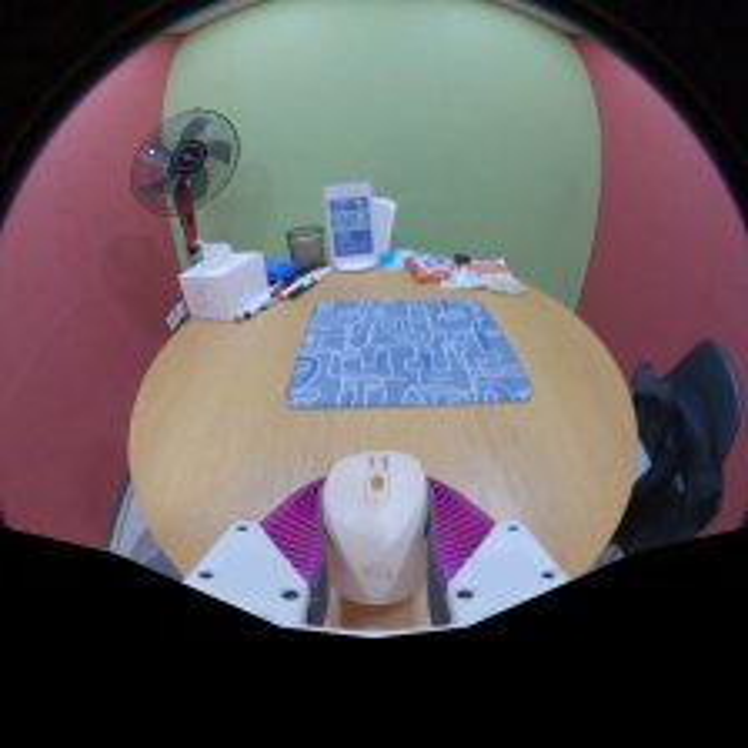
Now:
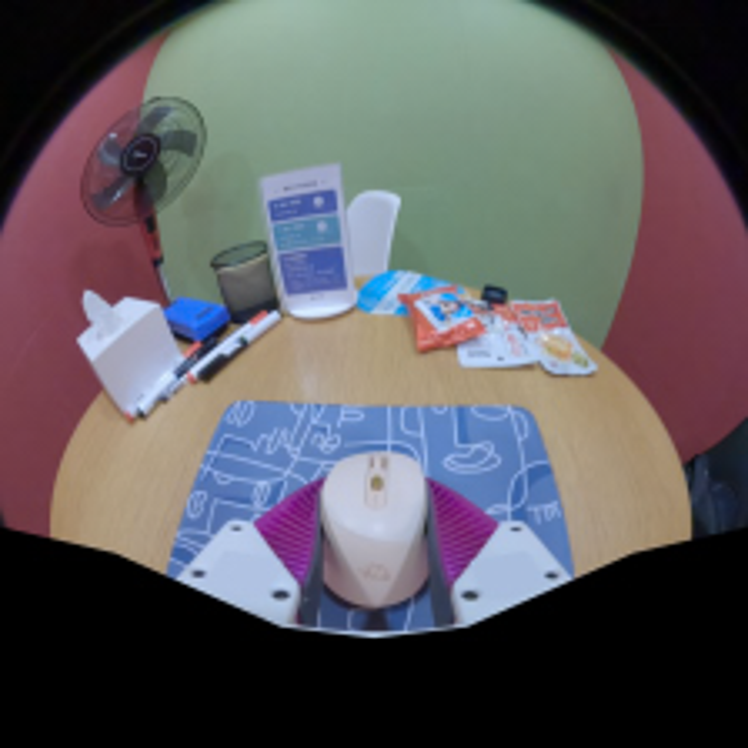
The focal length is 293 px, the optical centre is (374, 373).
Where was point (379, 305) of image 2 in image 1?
[391, 264]
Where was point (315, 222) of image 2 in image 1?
[356, 214]
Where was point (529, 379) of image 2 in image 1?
[481, 293]
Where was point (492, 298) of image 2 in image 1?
[460, 260]
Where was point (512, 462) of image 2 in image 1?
[472, 318]
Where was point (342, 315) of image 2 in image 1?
[369, 270]
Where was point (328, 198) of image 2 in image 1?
[364, 201]
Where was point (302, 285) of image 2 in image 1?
[346, 251]
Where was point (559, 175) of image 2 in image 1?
[522, 178]
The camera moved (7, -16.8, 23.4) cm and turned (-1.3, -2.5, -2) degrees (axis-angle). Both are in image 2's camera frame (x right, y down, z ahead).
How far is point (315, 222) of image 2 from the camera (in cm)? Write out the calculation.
Same point in image 1: (356, 214)
Lens distortion: too large to triangulate
Depth by eye ≈ 32.0 cm
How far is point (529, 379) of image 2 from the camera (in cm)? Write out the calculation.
Same point in image 1: (481, 293)
Lens distortion: too large to triangulate
Depth by eye ≈ 29.3 cm
